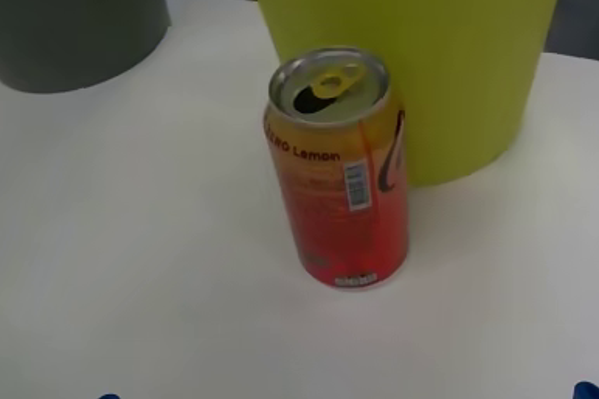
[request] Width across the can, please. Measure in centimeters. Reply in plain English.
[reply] The real width of the can is roughly 6 centimeters.
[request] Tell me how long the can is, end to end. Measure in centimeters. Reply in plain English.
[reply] The physical length of the can comes to roughly 12 centimeters.
